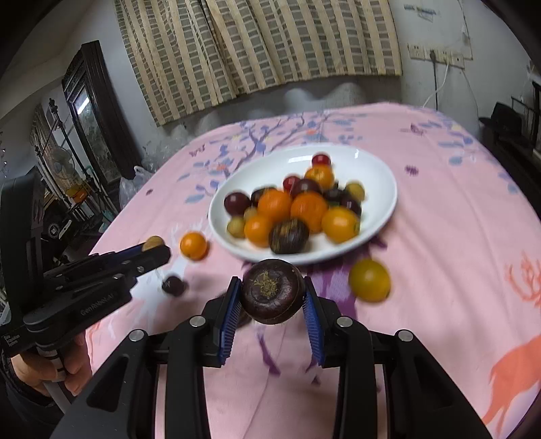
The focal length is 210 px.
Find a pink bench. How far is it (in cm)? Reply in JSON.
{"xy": [440, 209], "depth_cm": 20.6}
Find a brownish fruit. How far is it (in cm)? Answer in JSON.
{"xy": [154, 241], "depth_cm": 17.1}
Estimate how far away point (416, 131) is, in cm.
36.3
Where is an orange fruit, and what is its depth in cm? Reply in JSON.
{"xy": [193, 246], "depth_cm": 25.7}
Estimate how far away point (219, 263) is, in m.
0.253
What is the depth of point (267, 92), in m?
0.909
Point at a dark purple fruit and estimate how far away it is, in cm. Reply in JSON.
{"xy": [273, 291], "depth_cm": 10.6}
